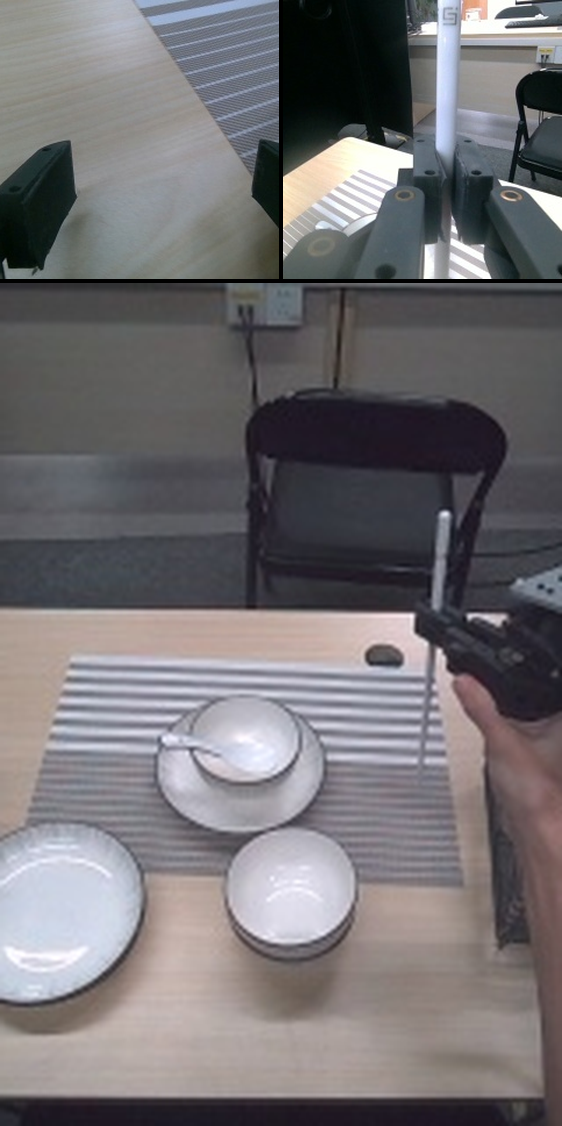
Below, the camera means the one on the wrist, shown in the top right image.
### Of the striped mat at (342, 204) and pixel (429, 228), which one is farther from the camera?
striped mat at (342, 204)

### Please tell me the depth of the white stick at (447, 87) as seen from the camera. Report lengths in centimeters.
8.5

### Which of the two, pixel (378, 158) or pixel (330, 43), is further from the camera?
pixel (330, 43)

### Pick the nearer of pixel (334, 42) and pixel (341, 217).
pixel (341, 217)

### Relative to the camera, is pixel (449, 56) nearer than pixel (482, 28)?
Yes

